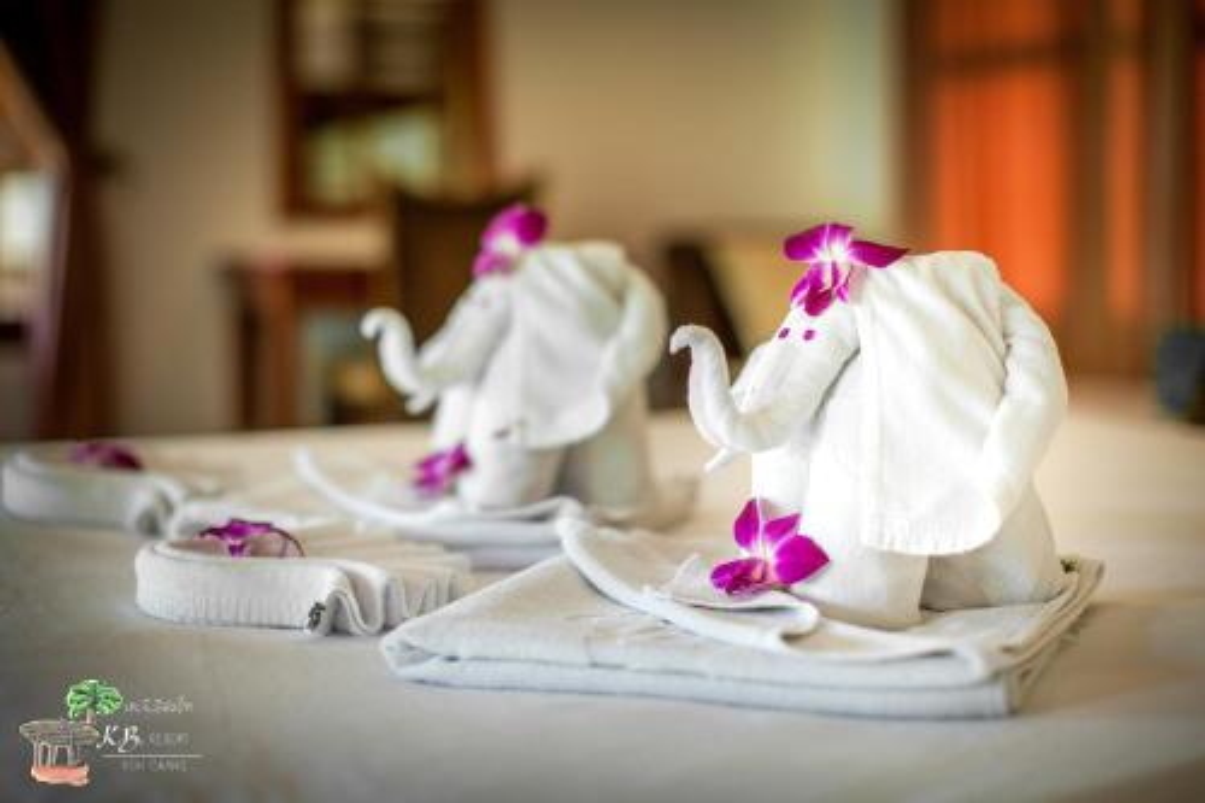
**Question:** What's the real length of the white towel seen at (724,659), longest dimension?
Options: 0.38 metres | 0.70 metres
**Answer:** 0.38 metres

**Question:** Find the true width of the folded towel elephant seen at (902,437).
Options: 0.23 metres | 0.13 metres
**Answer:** 0.23 metres

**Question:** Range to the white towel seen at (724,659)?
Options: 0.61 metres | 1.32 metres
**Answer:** 1.32 metres

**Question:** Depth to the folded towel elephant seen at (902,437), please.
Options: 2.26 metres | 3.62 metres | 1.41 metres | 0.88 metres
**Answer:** 1.41 metres

